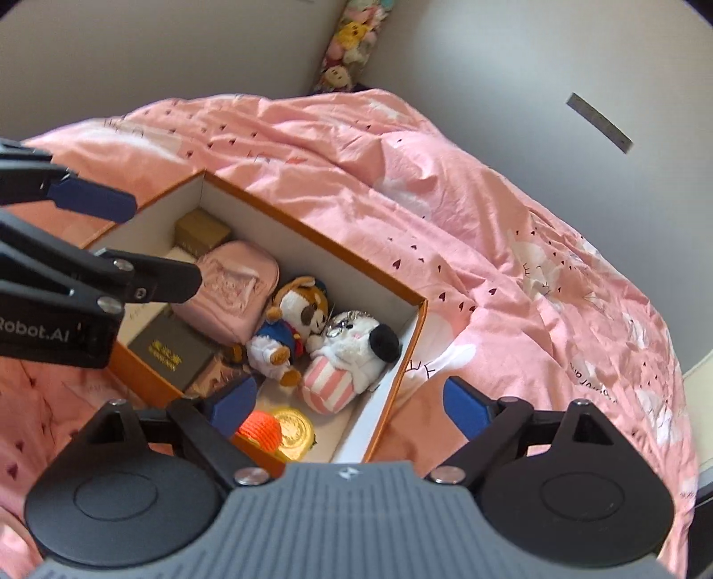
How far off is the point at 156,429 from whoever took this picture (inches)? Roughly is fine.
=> 3 in
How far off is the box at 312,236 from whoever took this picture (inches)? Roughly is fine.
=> 14 in
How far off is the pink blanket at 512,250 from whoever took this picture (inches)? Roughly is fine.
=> 24 in
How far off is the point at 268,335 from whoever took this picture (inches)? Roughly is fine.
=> 13 in
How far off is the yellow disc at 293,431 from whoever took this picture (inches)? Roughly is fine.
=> 12 in
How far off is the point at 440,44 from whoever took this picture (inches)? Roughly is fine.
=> 59 in
